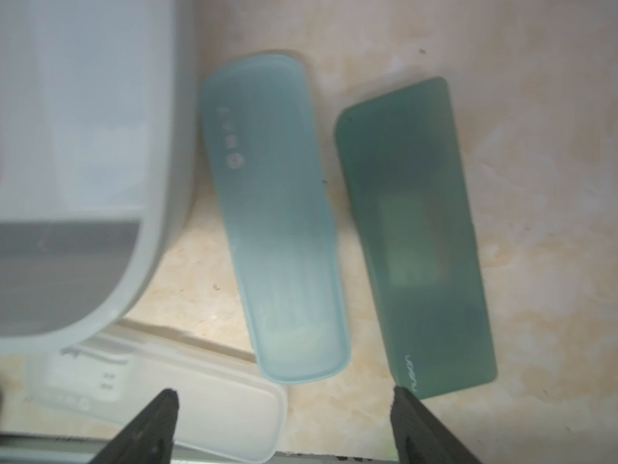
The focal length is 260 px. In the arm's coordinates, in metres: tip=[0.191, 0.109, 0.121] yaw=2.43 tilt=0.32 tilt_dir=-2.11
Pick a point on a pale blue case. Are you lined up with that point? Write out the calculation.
Pale blue case: pixel (256, 102)
Going straight down, the gripper lands at: (295, 299)
Offset right in the image ≈ -0.027 m
Offset up in the image ≈ 0.123 m
Image right, in the arm's axes = (cos(yaw), sin(yaw)) = (cos(2.43), sin(2.43)) = (-0.757, 0.653)
Image up, in the arm's axes = (-sin(yaw), cos(yaw)) = (-0.653, -0.757)
Move = offset right × image right + offset up × image up = -0.027 × (-0.757, 0.653) + 0.123 × (-0.653, -0.757) = (-0.060, -0.111) m
Target = tip + move = (0.191, 0.109) + (-0.060, -0.111) = (0.131, -0.002) m
Length of the move = √((-0.060)² + (-0.111)²) = 0.126 m
Lined up (within 0.02 m)? 0.126 ≥ 0.02, so no
